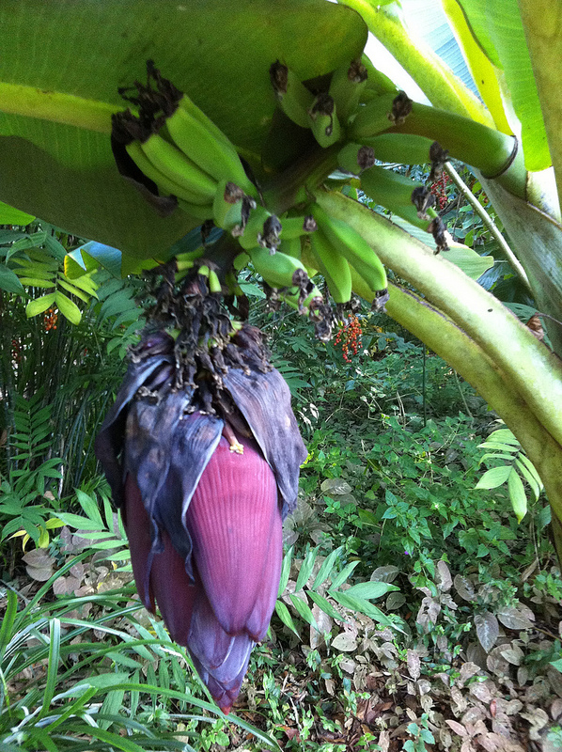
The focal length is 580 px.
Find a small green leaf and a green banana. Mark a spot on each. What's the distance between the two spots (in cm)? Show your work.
Small green leaf: at (361, 607), depth: about 89.8 cm
Green banana: at (206, 146), depth: about 36.7 cm
Gap in the image plane: about 53.2 cm
Depth gap = 89.8 - 36.7 = 53.1 cm
Straight-line distance = sqrt(gap in the image plane^2 + depth gap^2) = sqrt(53.2^2 + 53.1^2) = 75.2 cm
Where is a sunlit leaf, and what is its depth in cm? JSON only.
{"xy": [517, 495], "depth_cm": 92.6}
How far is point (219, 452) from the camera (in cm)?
32.3
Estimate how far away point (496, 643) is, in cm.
120.3
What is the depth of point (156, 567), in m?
0.331
